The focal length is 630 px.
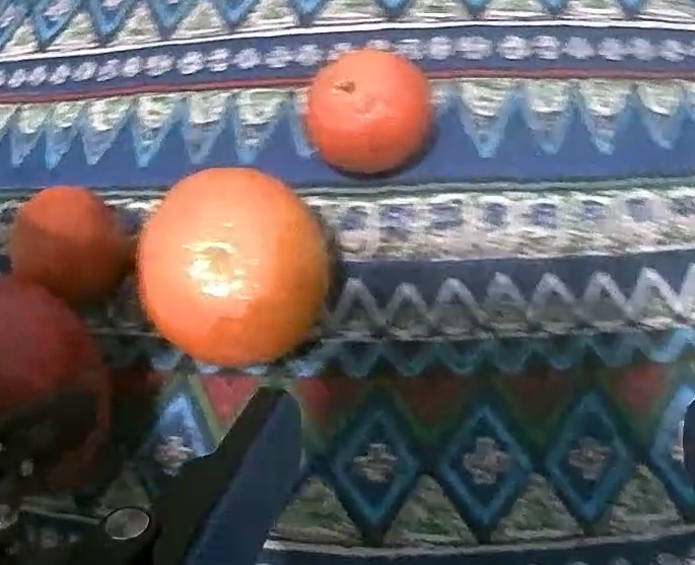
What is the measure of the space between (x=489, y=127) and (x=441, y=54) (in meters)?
0.04

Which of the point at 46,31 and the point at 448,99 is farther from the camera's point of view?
the point at 46,31

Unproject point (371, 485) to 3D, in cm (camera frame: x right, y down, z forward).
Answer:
(0.6, 6.8, 20.3)

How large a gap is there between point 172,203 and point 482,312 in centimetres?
11.3

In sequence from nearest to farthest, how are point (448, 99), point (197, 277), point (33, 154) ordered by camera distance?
point (197, 277), point (448, 99), point (33, 154)

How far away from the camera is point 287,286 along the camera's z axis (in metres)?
0.19

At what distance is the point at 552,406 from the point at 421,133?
10.6cm

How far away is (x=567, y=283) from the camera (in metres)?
0.21

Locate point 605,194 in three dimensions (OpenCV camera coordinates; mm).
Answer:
(98, -34, 223)

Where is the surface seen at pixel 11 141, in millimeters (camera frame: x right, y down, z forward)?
(-170, -64, 273)

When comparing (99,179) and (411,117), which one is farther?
(99,179)

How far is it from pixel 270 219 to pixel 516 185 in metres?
0.10

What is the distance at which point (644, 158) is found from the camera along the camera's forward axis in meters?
0.22

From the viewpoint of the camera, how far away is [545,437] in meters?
0.20

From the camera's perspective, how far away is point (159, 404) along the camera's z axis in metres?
0.23

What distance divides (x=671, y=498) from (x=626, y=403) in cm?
3.7

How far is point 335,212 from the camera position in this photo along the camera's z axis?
0.792ft

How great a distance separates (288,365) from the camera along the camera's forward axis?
224 millimetres

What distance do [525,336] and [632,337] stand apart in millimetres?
39

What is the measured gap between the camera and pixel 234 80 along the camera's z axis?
265mm

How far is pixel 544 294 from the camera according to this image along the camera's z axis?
0.709 feet

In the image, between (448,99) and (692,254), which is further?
(448,99)

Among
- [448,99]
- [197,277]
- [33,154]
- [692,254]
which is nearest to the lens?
[197,277]
